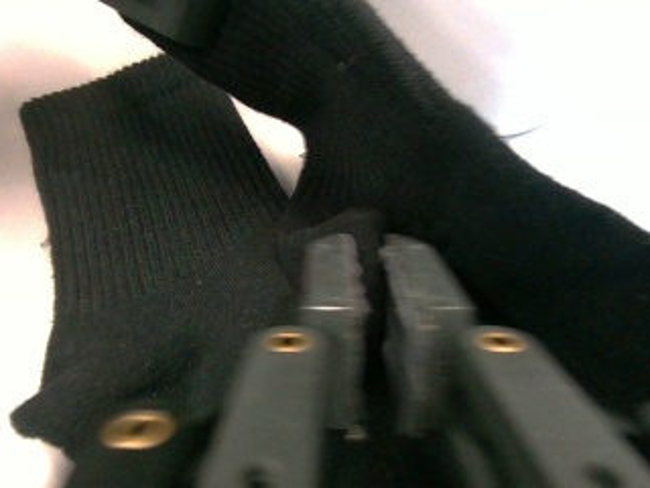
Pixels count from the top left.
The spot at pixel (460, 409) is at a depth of 68 millimetres.
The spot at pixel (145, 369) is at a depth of 94 millimetres.
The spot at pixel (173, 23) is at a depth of 105 millimetres.
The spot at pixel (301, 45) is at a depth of 98 millimetres.
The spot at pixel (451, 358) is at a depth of 71 millimetres.
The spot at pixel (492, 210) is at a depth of 94 millimetres.
